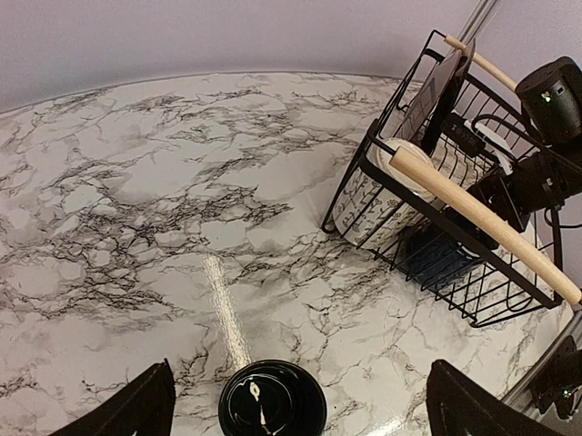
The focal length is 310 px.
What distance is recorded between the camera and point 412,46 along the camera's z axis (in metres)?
0.639

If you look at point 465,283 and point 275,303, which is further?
point 465,283

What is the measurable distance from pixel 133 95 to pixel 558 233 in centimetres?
71.5

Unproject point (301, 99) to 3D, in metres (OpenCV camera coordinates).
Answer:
(0.009, -0.234, 0.544)

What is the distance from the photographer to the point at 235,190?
40.8cm

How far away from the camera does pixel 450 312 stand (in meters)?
0.397

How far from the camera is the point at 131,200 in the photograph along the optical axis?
36.1 cm

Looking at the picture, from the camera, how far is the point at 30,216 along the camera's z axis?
0.306m

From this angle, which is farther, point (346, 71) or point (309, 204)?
point (346, 71)

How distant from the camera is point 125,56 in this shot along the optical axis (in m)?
0.435

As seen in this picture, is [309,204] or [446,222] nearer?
[446,222]

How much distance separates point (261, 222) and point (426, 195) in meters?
0.206

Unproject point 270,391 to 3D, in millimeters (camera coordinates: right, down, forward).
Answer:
(-27, 170, 279)

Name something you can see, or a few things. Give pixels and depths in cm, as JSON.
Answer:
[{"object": "square plate", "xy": [436, 86], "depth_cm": 39.4}]

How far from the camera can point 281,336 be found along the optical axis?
1.074ft

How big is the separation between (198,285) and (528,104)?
1.261 feet

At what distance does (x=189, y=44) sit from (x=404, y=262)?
0.515m

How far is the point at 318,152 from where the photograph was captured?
1.590ft
